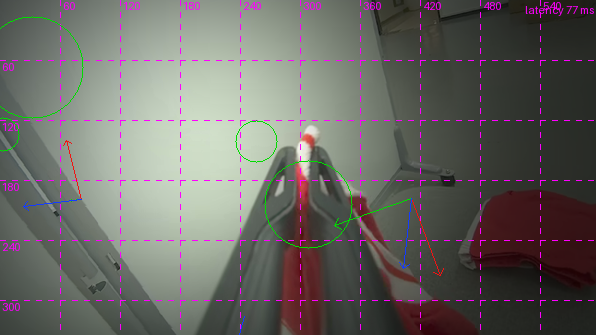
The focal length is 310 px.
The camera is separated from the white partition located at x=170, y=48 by 54.3 centimetres.
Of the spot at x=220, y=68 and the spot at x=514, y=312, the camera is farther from the spot at x=220, y=68.
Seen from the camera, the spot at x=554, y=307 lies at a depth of 41.4 centimetres.
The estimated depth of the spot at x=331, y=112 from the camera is 86.9 centimetres.
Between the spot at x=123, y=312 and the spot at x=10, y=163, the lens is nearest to the spot at x=10, y=163.
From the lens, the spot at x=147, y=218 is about 55.1 centimetres away.
